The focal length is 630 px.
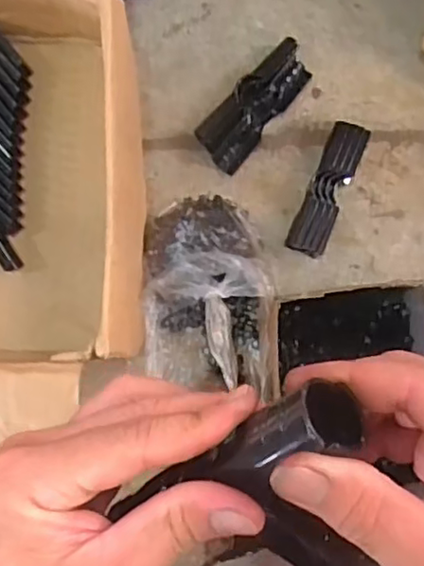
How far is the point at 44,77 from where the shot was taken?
0.657 m

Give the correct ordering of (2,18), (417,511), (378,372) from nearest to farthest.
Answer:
1. (417,511)
2. (378,372)
3. (2,18)

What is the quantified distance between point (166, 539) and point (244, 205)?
0.455 m

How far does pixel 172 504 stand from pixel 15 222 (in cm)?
47.0

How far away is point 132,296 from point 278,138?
23.4cm

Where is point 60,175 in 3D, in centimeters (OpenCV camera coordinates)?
(-15.2, -10.7, 64.9)

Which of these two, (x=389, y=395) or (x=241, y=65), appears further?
(x=241, y=65)

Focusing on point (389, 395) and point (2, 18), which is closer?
point (389, 395)

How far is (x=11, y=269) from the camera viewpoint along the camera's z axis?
62.6 cm

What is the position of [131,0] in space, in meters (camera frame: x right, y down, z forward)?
(-0.083, -0.290, 0.674)

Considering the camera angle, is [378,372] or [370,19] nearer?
[378,372]

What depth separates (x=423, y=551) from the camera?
0.199 metres

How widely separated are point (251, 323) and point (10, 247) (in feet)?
0.810

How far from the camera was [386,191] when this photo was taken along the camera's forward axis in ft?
2.130

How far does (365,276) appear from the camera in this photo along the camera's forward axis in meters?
0.639

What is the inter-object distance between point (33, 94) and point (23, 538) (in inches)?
20.77

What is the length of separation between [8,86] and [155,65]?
148 mm

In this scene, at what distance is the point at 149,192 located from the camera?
25.43 inches

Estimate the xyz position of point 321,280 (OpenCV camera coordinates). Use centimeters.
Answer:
(11.1, -0.2, 63.8)

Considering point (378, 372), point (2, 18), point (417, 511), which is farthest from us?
point (2, 18)

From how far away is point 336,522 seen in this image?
20.9 cm

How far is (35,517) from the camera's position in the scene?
0.222 metres

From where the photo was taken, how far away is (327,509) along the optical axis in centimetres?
20.9
